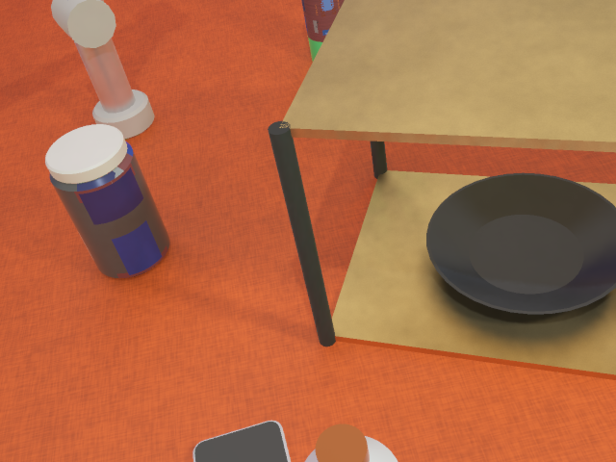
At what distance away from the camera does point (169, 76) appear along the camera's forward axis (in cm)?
101.5

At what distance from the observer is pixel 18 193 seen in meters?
0.863

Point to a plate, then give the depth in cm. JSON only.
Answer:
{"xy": [526, 243], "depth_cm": 65.4}

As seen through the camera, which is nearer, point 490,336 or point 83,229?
point 490,336

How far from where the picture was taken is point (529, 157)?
75.9cm

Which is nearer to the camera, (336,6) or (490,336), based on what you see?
(490,336)

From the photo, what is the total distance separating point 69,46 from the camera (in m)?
1.140

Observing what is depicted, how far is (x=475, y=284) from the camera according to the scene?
62.1 centimetres

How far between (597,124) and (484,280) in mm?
243

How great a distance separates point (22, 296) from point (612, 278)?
22.81 inches

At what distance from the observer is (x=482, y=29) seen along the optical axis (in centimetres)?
51.3

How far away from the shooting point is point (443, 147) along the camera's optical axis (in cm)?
79.5

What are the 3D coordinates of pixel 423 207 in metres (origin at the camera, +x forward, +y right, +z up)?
(0.718, 0.121, 0.025)

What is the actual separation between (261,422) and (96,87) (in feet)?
1.673

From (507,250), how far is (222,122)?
1.395 ft

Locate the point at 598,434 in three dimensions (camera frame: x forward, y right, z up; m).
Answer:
(0.520, 0.219, -0.154)

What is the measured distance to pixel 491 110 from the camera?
0.440 m

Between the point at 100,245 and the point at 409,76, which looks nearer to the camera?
the point at 409,76
